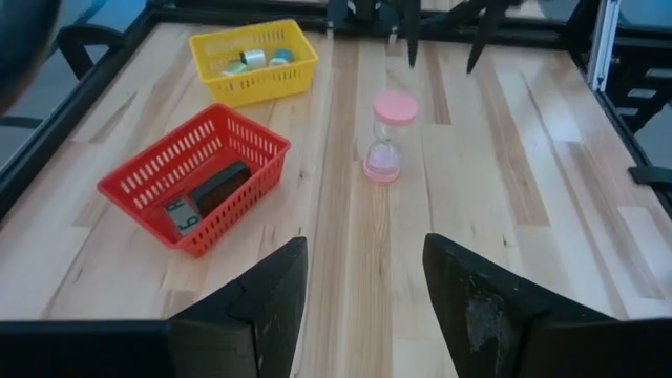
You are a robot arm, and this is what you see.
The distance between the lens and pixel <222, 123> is 0.393 m.
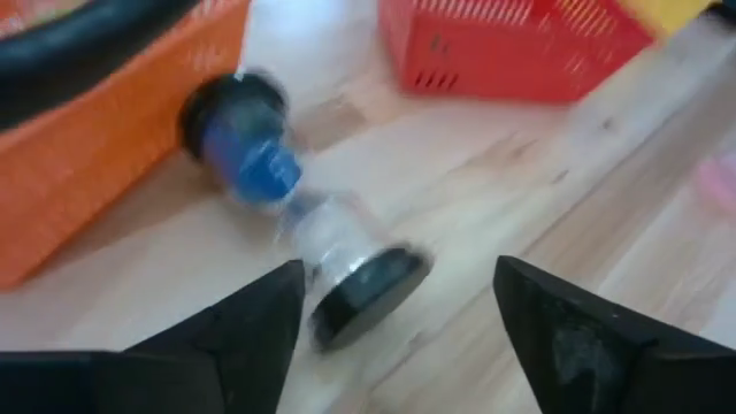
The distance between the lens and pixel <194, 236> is 0.146 m.
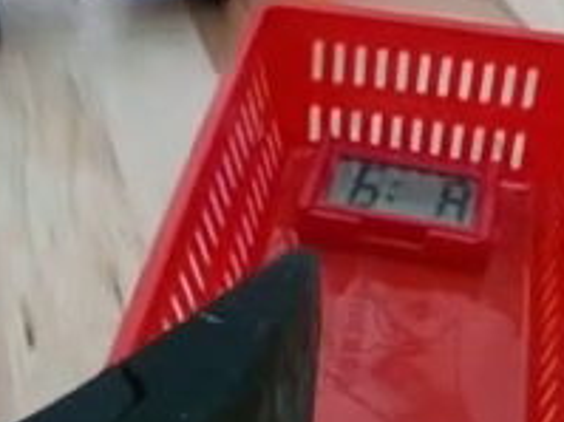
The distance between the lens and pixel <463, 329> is 0.277 m.
